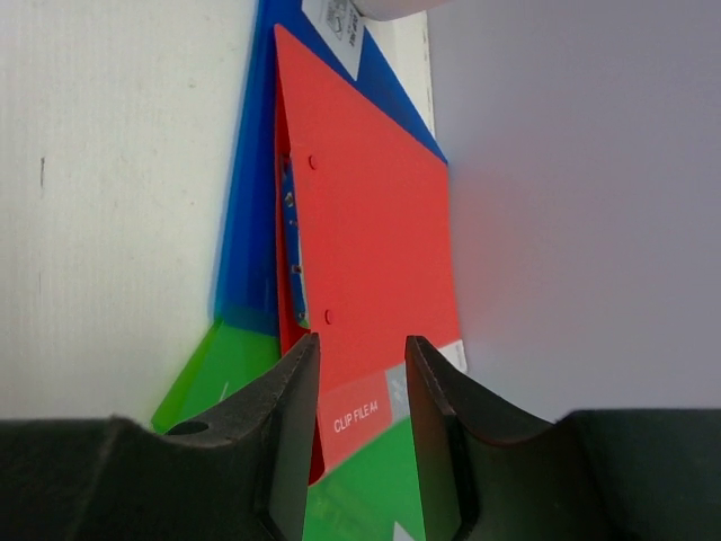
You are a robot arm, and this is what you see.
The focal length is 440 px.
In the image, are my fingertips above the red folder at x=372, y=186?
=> no
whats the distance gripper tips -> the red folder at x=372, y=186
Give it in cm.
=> roughly 19.8 cm
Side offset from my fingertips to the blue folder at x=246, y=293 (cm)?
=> 5.5 cm left
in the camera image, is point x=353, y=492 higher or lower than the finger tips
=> lower
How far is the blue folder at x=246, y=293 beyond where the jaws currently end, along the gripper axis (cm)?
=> roughly 5.3 cm
